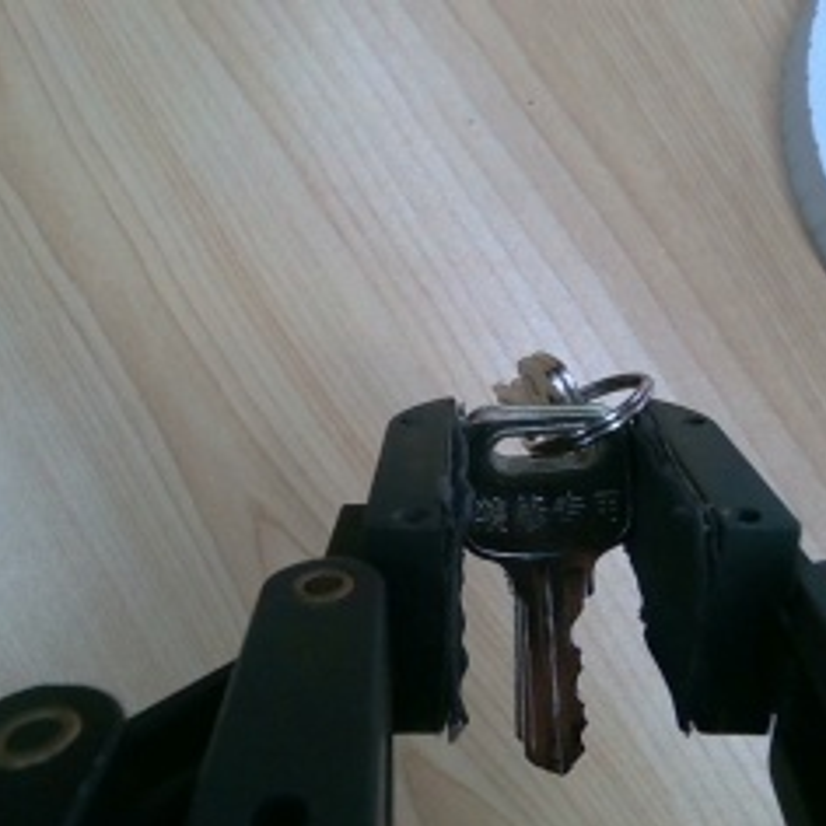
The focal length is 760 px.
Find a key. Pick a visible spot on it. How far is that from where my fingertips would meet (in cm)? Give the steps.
Where the fingertips would meet: at (541, 463), depth ≈ 11.2 cm
Key: at (551, 516), depth ≈ 10.0 cm
Forward = object depth − fingertip depth = 10.0 − 11.2 = -1.2 cm
Right of the fingertips ≈ 0.0 cm
Down from the fingertips ≈ 0.6 cm
Distance = √(forward² + right² + down²) = √((-1.2)² + 0.0² + 0.6²) = 1.3 cm
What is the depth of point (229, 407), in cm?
19.9
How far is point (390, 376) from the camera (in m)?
0.204
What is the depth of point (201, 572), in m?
0.193
